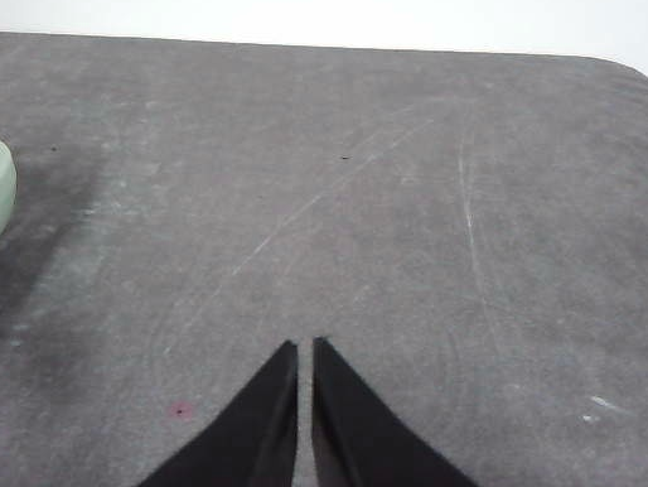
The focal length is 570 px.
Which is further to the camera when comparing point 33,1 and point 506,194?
point 33,1

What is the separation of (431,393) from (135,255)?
0.603 ft

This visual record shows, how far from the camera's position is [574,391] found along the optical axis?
0.911ft

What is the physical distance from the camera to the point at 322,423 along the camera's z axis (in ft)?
0.34

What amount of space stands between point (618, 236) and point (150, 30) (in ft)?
1.78

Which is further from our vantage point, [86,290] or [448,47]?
[448,47]

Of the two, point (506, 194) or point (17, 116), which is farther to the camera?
point (17, 116)

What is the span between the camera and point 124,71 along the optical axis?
56.7cm

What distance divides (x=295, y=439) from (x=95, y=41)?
0.65m

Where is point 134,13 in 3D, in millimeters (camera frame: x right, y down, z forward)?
(-220, -267, 646)

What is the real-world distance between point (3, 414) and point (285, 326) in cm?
13.2

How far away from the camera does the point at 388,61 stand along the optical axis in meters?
0.66

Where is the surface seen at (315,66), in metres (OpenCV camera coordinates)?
(-0.009, -0.197, 0.625)

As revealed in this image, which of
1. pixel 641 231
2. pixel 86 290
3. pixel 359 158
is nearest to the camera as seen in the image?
pixel 86 290

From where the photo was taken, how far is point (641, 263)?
367 millimetres

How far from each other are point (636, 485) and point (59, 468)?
23.1 centimetres

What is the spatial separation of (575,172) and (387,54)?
297 millimetres

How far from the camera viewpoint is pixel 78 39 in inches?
25.02

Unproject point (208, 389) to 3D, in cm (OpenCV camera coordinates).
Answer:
(-5.3, 6.6, 26.0)

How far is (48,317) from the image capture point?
287 mm

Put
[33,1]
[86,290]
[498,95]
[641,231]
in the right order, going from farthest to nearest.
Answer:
[33,1], [498,95], [641,231], [86,290]

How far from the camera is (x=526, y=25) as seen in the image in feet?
2.22

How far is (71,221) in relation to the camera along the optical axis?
1.161 ft
